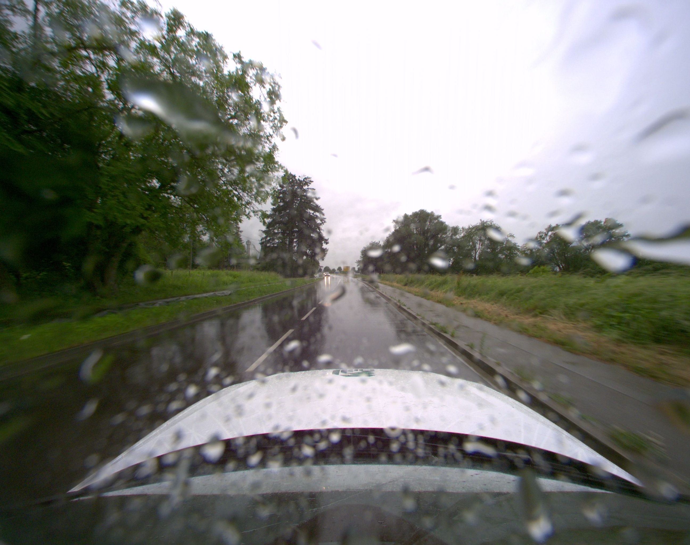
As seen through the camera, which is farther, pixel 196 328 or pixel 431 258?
pixel 431 258

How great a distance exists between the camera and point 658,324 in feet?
14.9

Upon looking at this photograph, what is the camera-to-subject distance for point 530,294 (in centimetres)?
848

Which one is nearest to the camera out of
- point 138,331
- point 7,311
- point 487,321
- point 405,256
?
point 138,331

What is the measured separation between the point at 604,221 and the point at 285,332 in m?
96.5

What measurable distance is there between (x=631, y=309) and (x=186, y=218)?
19.1 m

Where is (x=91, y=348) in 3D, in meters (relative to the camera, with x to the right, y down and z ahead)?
(-5.32, 1.57, 5.32)

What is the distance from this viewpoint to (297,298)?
5858 cm

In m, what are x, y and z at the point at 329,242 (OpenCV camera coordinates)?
(-4.48, -6.20, 57.82)

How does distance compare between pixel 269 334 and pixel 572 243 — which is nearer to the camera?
pixel 269 334

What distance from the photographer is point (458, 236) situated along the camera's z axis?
68308mm

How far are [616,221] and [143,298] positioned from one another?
326ft

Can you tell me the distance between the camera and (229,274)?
26.5m

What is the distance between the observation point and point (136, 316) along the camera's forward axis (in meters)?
7.43

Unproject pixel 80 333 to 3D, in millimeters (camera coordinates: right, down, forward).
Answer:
(-5875, 1347, 5632)

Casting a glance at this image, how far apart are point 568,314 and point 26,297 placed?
17290 millimetres

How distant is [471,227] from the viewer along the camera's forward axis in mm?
69220

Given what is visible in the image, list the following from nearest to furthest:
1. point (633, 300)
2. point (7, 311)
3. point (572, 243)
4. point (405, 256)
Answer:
point (633, 300)
point (7, 311)
point (405, 256)
point (572, 243)

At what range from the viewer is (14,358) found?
4343mm

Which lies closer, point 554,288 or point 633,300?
point 633,300

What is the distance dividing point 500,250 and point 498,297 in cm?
6411

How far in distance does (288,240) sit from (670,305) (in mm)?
63635

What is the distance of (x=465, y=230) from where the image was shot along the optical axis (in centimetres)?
6985
